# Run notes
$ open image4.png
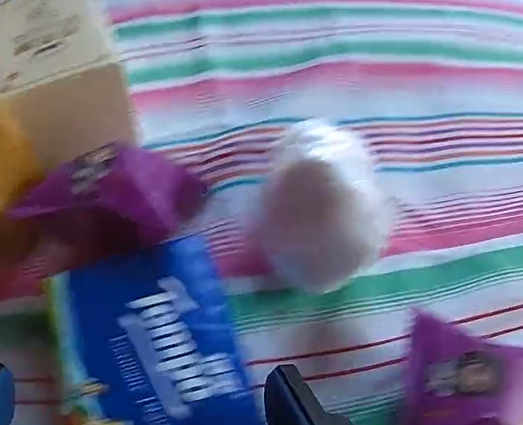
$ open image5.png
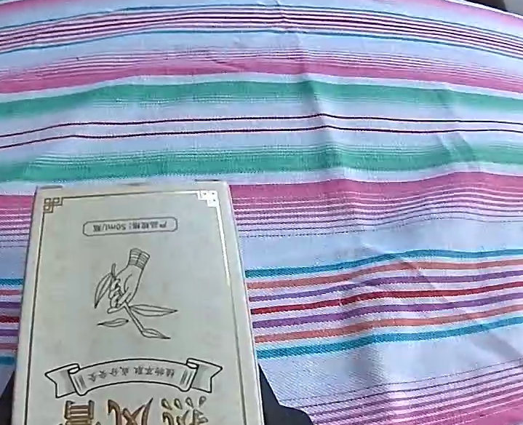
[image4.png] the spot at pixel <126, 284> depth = 4.9 inches
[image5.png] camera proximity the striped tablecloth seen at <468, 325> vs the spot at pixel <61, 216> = The spot at pixel <61, 216>
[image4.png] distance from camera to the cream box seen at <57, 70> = 5.8 inches
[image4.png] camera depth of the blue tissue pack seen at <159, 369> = 4.5 inches
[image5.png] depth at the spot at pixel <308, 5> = 10.7 inches
